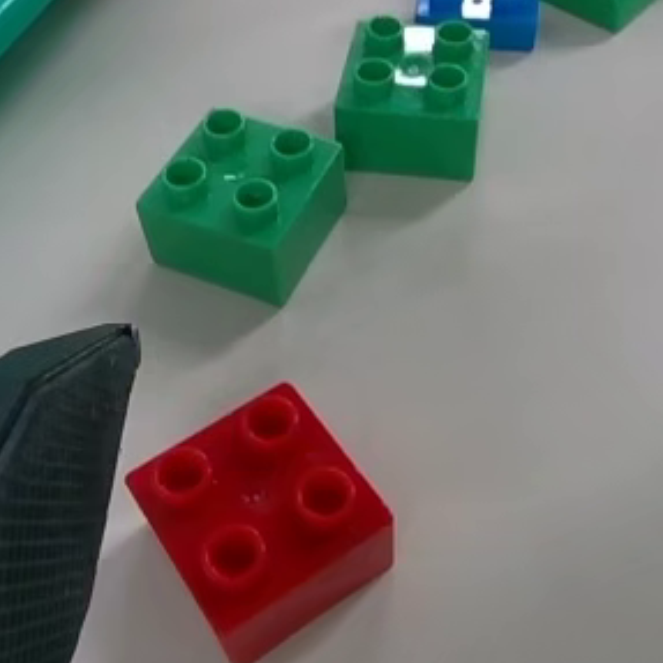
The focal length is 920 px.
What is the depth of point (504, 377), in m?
0.180
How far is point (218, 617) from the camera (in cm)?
13.5
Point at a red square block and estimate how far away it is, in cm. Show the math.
Location: (262, 518)
Endpoints: (213, 424), (324, 611)
Span in pixels = √((324 - 213)² + (611 - 424)²) = 217 px
Physical span ≈ 3.6 cm
Distance = focal length × physical span / span in pixels = 920 × 3.6 / 217 = 15.3 cm
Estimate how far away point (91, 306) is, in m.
0.194
